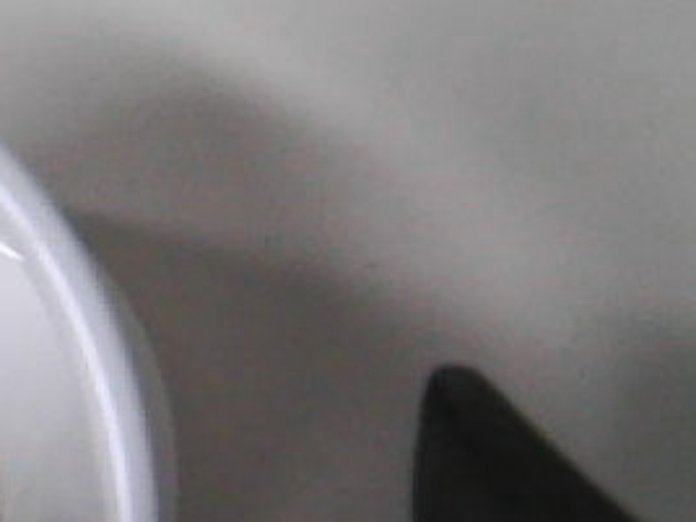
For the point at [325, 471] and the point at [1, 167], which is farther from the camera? The point at [325, 471].
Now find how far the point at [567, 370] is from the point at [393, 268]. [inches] 1 inch.
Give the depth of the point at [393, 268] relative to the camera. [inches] 8 inches.
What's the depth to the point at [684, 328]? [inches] 8 inches.
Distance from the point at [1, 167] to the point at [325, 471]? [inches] 4 inches.
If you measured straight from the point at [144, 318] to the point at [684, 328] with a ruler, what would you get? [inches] 3 inches.
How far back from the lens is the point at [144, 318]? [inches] 7 inches.
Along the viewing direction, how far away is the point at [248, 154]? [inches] 8 inches.
